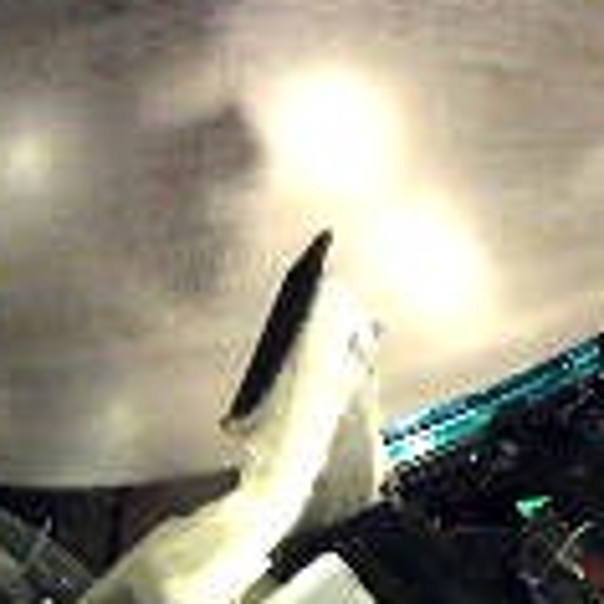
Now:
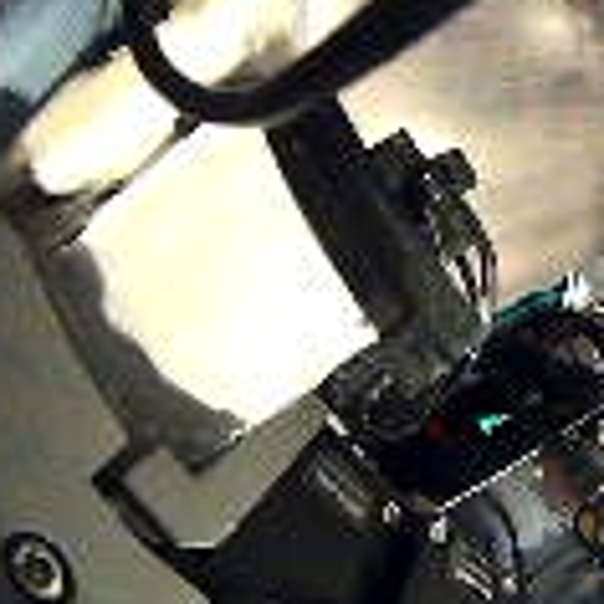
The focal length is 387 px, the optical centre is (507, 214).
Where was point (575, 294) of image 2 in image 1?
out of view
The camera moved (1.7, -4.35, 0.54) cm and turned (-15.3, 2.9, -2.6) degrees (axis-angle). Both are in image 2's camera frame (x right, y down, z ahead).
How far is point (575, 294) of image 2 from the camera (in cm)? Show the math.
Same point in image 1: out of view, so can't triangulate
Depth by eye ≈ 59.4 cm
